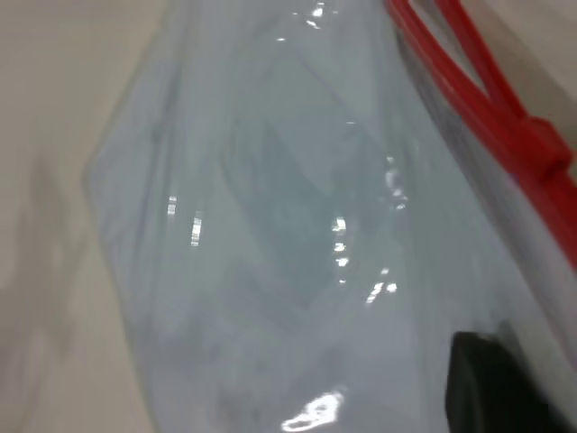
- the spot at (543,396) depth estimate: 0.112 metres.
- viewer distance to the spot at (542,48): 0.149 metres.
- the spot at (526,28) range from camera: 0.153 metres.
